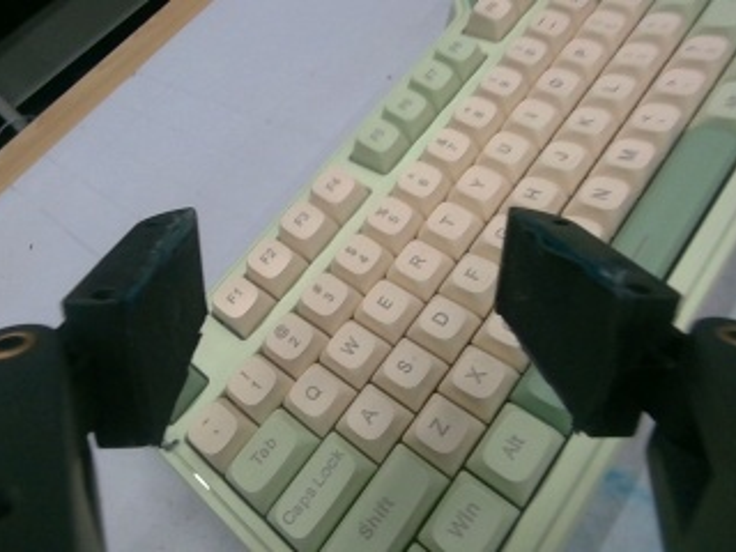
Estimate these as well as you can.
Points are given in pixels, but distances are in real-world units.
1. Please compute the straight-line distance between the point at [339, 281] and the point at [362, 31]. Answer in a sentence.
They're about 208mm apart.
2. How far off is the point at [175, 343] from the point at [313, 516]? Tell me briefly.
Estimated: 77mm.
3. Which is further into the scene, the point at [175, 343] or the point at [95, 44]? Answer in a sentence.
That's the point at [95, 44].
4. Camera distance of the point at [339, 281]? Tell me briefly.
Looks like 172mm.
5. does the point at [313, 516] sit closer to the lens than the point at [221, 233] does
Yes.
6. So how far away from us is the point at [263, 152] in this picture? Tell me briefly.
Maybe 273mm.
